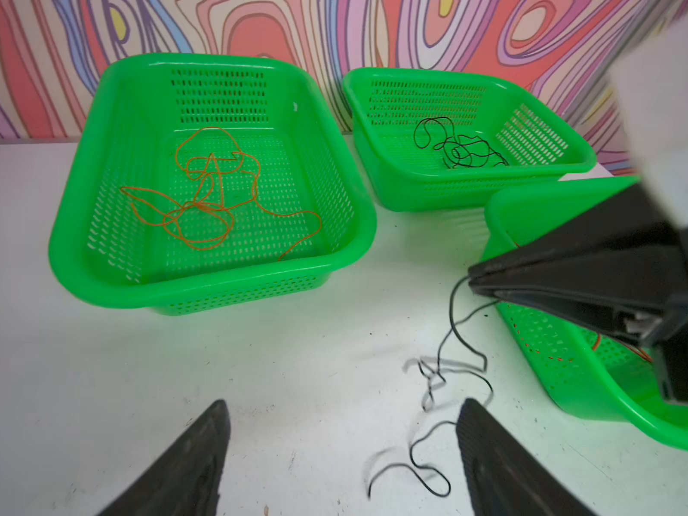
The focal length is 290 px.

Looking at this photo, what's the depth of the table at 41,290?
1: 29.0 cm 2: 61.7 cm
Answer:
1
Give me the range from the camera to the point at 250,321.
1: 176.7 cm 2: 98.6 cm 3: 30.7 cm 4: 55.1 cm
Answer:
3
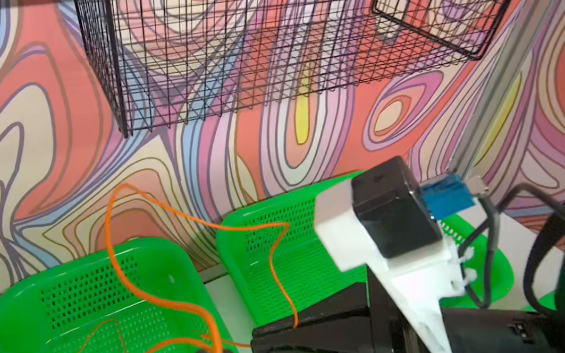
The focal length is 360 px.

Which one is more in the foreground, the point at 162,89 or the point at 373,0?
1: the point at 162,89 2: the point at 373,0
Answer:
1
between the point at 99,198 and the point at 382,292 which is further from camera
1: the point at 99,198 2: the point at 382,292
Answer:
1
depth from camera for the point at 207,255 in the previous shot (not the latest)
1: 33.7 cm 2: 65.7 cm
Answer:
1
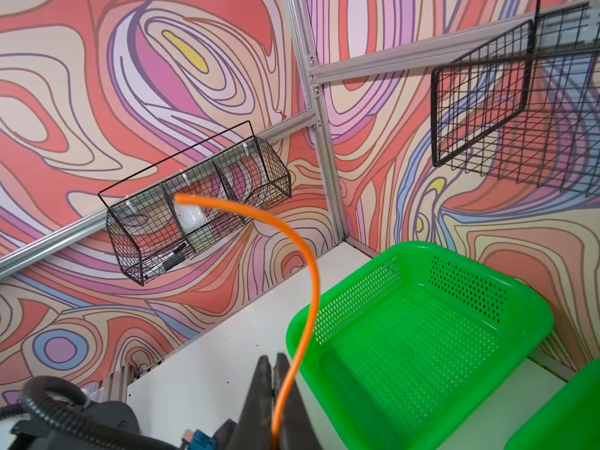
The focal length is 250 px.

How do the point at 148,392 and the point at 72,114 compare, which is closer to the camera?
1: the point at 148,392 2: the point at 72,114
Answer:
2
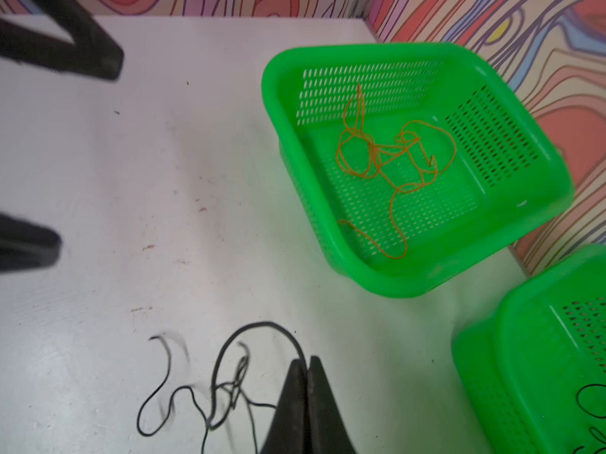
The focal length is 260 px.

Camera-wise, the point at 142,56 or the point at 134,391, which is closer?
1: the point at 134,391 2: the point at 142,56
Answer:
1
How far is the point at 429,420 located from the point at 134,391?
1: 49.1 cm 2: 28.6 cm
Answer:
2
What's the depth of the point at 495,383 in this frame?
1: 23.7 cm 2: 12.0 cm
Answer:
1
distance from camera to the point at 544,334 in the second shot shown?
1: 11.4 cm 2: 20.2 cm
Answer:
2
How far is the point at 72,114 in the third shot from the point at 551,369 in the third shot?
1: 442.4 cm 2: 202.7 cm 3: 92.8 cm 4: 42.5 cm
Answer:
3
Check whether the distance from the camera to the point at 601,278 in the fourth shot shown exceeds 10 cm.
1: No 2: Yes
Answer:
2
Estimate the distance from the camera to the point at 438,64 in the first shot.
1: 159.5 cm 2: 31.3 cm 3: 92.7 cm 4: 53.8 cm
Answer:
4
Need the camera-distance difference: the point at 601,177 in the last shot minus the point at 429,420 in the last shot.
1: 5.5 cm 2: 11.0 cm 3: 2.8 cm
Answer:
1
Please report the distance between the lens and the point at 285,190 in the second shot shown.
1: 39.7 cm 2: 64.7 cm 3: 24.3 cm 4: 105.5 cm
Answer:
2
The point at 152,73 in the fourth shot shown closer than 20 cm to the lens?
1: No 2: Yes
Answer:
1
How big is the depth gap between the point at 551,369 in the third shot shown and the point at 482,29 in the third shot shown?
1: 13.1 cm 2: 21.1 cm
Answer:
1
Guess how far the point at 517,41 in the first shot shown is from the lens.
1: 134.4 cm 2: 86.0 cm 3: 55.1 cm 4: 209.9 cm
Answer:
3
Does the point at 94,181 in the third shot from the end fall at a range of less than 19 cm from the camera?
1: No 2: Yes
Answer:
1
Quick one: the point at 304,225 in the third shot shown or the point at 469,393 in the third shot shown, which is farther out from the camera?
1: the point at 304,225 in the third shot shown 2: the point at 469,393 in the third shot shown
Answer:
1
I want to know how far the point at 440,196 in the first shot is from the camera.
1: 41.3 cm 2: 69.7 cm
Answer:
1
